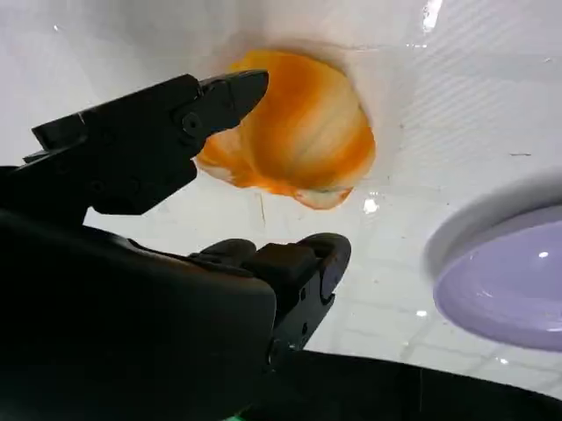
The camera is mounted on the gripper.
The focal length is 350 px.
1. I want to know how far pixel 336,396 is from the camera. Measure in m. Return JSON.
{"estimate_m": 0.728}
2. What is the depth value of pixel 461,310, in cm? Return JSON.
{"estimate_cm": 29.3}
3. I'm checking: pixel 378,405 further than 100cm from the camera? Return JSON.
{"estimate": false}
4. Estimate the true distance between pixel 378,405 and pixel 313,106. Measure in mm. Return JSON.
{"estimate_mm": 745}
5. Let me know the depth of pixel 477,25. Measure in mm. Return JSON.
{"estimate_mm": 141}
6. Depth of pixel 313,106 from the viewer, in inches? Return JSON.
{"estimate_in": 6.3}
